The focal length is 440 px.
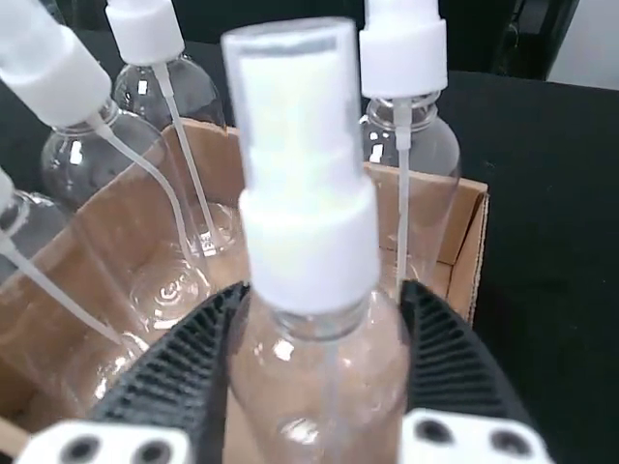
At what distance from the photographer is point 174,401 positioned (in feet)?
0.281

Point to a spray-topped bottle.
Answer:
[305,242]

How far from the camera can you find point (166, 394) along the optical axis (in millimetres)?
87

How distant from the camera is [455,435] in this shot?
7.5 cm

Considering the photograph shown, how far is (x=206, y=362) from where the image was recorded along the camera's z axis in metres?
0.096

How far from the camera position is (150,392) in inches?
3.42

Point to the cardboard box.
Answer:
[471, 242]
